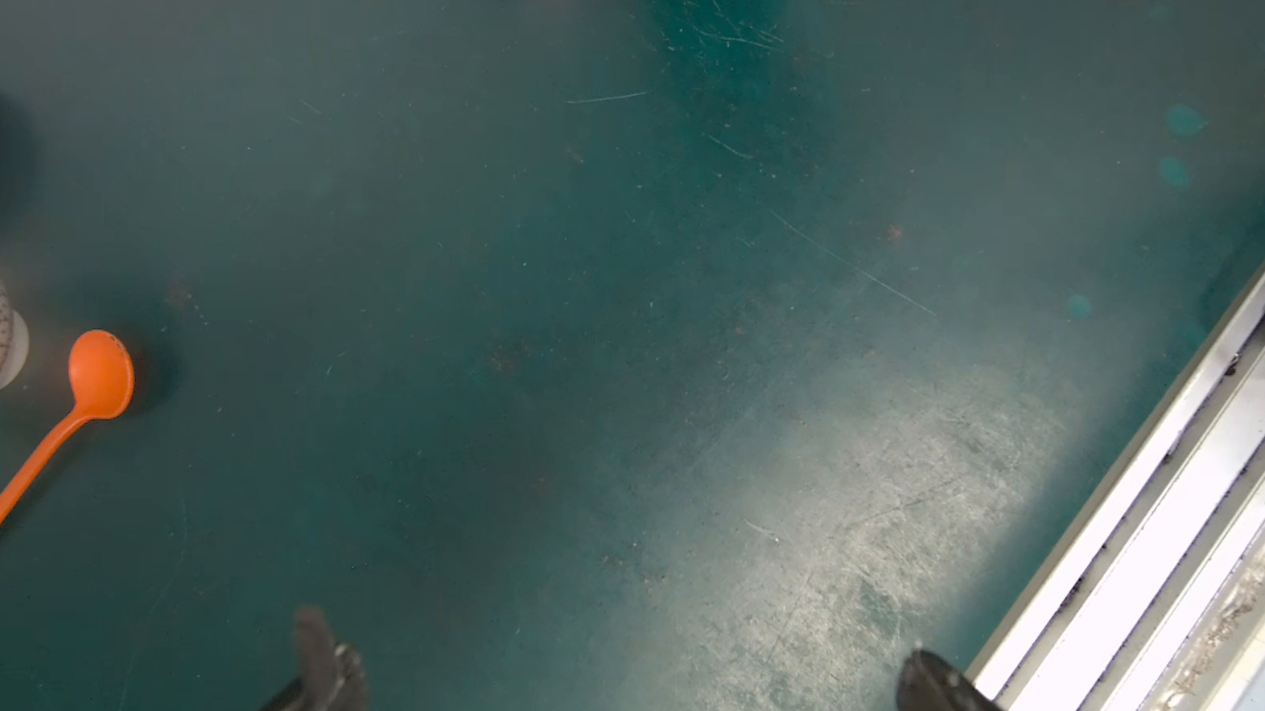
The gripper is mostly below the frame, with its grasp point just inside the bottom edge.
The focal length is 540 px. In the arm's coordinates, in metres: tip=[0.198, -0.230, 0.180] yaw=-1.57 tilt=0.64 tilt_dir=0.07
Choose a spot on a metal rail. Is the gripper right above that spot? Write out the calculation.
Metal rail: pixel (1206, 576)
Where the gripper would land: (652, 549)
Offset right in the picture ~ 0.254 m
Offset up in the picture ~ -0.010 m
Picture right, in the arm's axes = (cos(yaw), sin(yaw)) = (cos(-1.57), sin(-1.57)) = (0.001, -1.000)
Picture up, in the arm's axes = (-sin(yaw), cos(yaw)) = (1.000, 0.001)
Move = offset right * picture right + offset up * picture up = 0.254 * (0.001, -1.000) + (-0.010) * (1.000, 0.001) = (-0.010, -0.254) m
Goal = tip + move = (0.198, -0.230) + (-0.010, -0.254) = (0.188, -0.484) m
Distance to move = sqrt((-0.010)**2 + (-0.254)**2) = 0.254 m
Lined up (within 0.02 m)? 0.254 >= 0.02, so no
